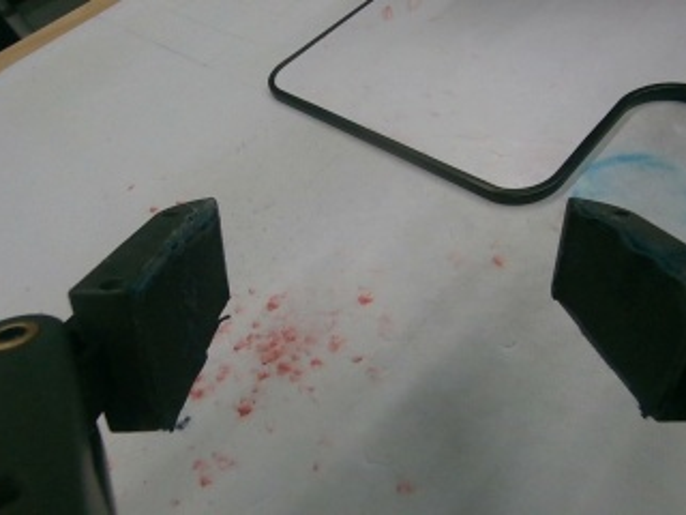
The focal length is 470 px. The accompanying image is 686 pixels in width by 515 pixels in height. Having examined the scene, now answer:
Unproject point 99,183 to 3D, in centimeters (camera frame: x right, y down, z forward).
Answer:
(-11.6, -3.5, 22.9)

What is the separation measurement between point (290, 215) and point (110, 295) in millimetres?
114

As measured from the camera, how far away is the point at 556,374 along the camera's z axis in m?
0.125

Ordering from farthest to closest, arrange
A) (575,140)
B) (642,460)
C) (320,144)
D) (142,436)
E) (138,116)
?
(138,116), (320,144), (575,140), (142,436), (642,460)

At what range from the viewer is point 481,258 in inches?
6.01

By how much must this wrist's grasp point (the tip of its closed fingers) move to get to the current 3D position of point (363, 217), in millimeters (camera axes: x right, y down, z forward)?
(-2, -10, 68)

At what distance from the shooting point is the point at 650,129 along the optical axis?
16.7 centimetres

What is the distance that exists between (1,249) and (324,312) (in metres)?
0.161

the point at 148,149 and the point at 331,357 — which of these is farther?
the point at 148,149

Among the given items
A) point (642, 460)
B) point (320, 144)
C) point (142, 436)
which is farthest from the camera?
point (320, 144)

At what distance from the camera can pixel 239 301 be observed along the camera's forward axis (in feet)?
0.548

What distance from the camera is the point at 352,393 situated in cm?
13.7

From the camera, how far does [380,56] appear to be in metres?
0.231

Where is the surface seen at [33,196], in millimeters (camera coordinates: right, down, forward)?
(-152, -30, 236)

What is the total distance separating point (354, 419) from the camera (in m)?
0.132

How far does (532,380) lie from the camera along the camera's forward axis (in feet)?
0.414

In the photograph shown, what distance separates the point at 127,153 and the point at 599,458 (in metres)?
0.237

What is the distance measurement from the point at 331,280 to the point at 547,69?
132mm

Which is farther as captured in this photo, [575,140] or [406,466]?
[575,140]

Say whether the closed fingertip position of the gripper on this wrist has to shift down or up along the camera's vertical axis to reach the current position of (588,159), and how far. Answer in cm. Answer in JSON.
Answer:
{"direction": "up", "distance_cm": 3.1}

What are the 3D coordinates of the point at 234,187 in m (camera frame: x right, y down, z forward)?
(-0.046, -0.030, 0.204)

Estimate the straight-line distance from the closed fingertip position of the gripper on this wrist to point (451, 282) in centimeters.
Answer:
5.2

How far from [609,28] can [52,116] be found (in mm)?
301

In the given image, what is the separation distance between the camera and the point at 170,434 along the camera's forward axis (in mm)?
144

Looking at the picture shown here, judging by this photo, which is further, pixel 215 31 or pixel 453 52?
pixel 215 31

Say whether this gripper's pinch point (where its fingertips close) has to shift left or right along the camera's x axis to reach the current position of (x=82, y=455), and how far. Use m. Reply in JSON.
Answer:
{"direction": "left", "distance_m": 0.040}

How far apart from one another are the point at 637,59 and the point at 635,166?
0.194ft
